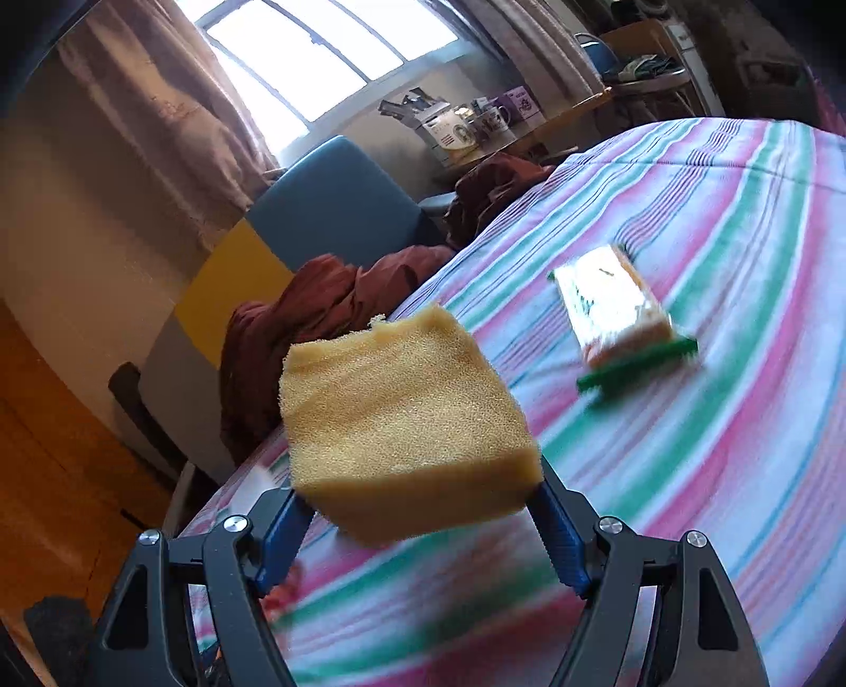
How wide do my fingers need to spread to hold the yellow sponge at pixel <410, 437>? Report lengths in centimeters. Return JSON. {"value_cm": 6.8}
